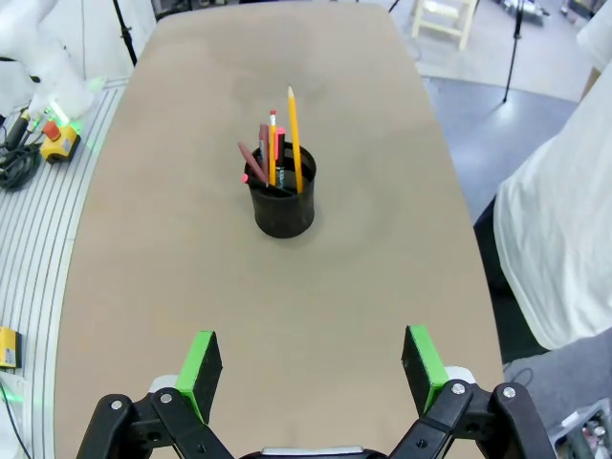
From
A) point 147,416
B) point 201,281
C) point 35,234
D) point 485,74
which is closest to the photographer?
point 147,416

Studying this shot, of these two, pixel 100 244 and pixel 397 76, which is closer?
pixel 100 244

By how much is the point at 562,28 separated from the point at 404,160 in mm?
4494

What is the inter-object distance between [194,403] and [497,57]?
10.123 ft

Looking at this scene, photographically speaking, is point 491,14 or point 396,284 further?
point 491,14

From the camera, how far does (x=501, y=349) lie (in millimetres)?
618

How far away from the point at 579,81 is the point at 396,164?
10.669ft

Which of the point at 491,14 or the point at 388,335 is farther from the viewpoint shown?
the point at 491,14

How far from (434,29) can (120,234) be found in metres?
2.896

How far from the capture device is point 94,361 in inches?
14.94

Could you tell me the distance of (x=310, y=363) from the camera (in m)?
0.390

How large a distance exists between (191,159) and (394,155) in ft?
1.052

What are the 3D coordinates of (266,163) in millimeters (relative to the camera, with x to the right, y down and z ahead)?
(-46, -88, 394)

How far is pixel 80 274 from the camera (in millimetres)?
432

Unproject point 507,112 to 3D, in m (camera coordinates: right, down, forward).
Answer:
(1.345, -0.846, 1.948)

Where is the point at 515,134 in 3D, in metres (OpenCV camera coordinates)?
(1.331, -0.663, 1.858)

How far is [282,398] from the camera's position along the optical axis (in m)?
0.371

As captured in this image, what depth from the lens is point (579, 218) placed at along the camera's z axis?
1.263ft

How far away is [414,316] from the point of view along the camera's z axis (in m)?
0.415

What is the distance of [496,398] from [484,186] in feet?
6.023

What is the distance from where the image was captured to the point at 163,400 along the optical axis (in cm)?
9.5

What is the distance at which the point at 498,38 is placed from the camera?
7.915 feet

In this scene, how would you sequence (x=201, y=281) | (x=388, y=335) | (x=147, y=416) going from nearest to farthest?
(x=147, y=416) < (x=388, y=335) < (x=201, y=281)
